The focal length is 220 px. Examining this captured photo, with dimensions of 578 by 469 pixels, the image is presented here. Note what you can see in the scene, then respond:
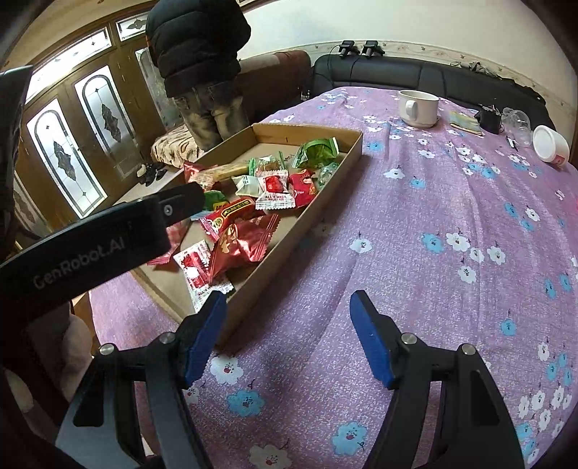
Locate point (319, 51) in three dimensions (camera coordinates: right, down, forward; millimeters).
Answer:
(268, -1542, 1330)

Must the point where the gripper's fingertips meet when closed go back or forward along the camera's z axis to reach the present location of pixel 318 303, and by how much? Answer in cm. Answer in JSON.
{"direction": "forward", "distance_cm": 2.8}

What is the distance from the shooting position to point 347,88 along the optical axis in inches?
22.49

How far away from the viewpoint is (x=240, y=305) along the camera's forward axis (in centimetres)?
14.5

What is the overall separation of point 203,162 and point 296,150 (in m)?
0.143

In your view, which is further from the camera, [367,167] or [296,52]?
[296,52]

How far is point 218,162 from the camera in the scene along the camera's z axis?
1.065 ft

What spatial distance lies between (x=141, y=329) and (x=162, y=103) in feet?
10.646

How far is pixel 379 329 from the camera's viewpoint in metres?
0.081

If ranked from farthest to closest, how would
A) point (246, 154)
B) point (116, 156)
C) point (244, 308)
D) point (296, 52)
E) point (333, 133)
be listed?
point (116, 156)
point (296, 52)
point (246, 154)
point (333, 133)
point (244, 308)

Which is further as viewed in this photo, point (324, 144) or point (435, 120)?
point (435, 120)

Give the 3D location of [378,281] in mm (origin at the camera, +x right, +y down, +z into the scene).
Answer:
(71, 34, 160)

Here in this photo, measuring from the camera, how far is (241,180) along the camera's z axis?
0.837ft

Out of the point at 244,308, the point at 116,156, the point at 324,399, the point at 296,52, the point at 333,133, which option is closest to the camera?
the point at 324,399

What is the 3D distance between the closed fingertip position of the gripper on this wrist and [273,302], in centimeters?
4.0

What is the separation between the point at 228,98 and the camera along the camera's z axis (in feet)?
2.884

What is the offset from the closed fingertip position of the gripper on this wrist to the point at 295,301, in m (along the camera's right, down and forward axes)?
(0.005, 0.011, 0.034)

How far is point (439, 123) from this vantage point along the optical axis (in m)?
0.323

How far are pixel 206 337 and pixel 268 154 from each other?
304mm

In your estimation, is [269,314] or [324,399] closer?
[324,399]

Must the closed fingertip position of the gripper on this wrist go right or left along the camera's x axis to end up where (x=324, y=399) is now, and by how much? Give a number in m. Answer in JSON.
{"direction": "right", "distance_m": 0.022}

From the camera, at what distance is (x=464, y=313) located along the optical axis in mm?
122

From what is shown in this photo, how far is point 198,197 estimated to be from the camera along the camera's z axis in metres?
0.119

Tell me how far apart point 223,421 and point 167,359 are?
8.7 cm

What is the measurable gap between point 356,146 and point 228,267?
20.3 centimetres

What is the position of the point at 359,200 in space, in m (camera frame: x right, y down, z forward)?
(0.077, -0.040, 0.226)

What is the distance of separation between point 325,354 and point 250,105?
4.871 ft
